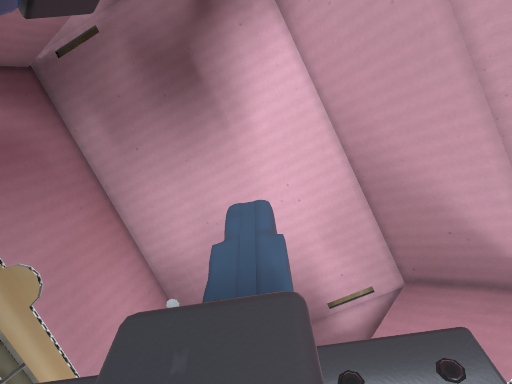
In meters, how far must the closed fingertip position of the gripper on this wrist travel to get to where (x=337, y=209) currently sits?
0.075

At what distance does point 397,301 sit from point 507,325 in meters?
0.058

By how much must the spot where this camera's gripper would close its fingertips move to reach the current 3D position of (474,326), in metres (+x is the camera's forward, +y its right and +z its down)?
(0.003, 0.106, 0.048)

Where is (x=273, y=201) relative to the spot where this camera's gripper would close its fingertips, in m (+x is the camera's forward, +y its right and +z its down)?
(0.056, 0.012, -0.010)

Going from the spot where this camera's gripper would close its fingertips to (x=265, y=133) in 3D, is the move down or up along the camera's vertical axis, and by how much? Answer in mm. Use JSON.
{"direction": "up", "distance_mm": 52}

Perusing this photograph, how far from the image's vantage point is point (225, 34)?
19.4 centimetres

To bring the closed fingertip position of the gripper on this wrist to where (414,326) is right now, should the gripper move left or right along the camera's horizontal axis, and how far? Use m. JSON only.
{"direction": "right", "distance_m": 0.086}

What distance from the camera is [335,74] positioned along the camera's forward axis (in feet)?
0.597

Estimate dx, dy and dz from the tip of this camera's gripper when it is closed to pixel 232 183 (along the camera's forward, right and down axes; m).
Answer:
(0.056, -0.014, -0.022)

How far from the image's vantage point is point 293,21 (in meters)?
0.185

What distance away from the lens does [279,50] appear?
19.3 centimetres

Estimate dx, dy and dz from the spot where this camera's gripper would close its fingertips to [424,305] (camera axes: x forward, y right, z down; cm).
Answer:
(3.1, 9.6, 4.8)

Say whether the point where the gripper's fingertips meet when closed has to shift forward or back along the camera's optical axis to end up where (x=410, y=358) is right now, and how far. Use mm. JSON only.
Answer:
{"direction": "back", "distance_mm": 94}

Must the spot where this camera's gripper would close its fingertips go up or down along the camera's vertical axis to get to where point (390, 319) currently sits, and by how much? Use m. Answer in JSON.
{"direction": "down", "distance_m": 0.057}

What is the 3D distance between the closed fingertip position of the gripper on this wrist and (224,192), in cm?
6.3

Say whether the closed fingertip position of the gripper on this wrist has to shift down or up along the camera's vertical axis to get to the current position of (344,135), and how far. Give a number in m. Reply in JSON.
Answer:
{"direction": "up", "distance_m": 0.050}

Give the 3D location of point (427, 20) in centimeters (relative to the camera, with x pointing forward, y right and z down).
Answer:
(14.0, 7.2, -7.2)

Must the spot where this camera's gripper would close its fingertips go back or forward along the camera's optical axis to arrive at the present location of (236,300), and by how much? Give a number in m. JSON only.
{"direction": "back", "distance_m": 0.103}

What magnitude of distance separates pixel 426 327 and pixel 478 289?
0.116 feet

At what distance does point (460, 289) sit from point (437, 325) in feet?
0.091
